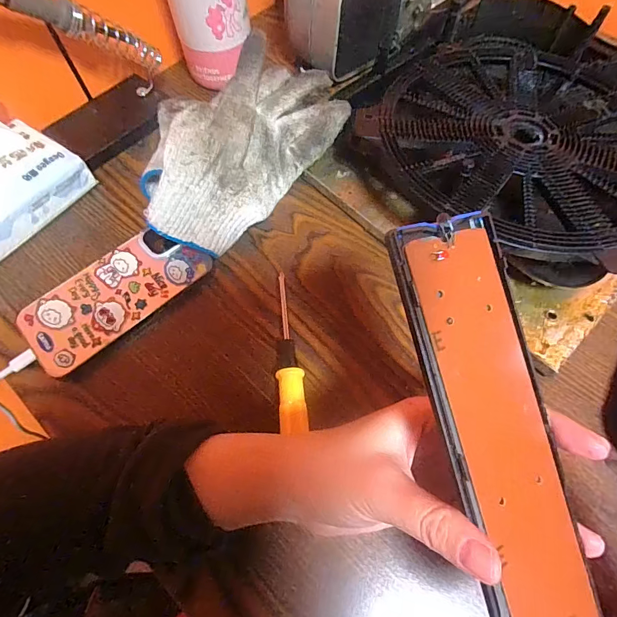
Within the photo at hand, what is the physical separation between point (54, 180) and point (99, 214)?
4.1 cm

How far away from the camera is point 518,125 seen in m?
0.31

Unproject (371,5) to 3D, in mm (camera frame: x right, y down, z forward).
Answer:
(58, -280, 355)

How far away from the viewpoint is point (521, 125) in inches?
12.21

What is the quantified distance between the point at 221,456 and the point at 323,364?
0.356ft

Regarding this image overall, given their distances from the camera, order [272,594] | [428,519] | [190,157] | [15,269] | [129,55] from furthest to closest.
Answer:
[129,55] → [15,269] → [190,157] → [272,594] → [428,519]

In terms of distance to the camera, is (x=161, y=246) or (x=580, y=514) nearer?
(x=580, y=514)

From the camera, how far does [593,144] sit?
0.30 metres

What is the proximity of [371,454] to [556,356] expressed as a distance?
0.19 m

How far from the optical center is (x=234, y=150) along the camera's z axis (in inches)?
12.22

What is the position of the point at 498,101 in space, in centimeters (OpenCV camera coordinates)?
(16.0, -17.5, 32.4)

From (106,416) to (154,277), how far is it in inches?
4.28

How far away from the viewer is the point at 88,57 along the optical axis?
35.9 centimetres

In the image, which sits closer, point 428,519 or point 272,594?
point 428,519

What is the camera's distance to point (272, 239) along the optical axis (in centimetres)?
33.3

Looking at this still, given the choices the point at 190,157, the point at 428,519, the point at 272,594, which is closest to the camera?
the point at 428,519

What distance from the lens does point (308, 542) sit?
0.783 ft

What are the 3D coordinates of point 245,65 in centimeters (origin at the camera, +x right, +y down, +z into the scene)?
(-5.3, -20.5, 32.2)

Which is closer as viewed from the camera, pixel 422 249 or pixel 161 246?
pixel 422 249

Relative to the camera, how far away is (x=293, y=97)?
12.92 inches

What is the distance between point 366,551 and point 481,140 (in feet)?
1.01

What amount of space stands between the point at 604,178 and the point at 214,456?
13.04 inches

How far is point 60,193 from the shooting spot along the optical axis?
32.8 centimetres
